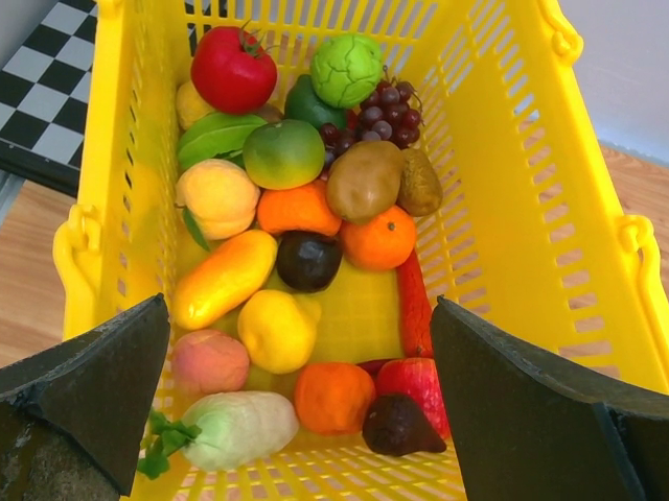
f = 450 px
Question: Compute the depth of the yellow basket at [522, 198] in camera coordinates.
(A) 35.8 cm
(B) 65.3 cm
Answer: (A)

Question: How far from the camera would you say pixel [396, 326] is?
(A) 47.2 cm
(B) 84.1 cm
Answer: (A)

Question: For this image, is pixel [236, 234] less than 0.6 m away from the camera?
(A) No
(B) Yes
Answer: (B)

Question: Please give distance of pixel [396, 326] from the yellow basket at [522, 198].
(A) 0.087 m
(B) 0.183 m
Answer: (B)

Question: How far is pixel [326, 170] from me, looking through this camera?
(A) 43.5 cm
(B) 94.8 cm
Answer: (A)

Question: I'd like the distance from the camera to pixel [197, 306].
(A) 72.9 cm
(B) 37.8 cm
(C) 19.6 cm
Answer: (B)

